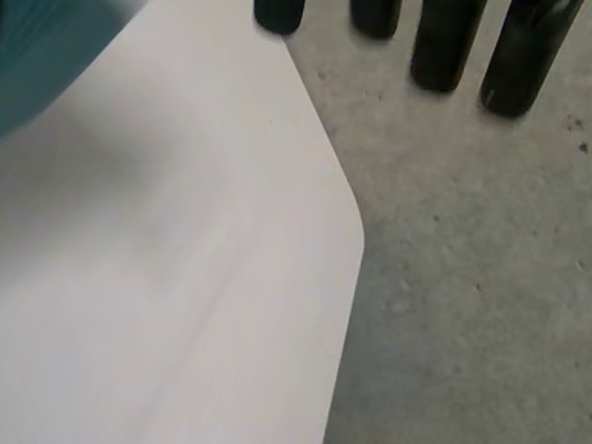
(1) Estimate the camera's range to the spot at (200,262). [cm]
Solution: 28.6
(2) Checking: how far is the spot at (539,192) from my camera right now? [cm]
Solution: 56.9
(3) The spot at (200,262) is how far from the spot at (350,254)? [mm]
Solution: 264
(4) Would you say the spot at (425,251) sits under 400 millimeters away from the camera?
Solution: no
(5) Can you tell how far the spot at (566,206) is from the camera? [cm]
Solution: 56.9
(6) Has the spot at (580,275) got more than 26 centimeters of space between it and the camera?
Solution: yes
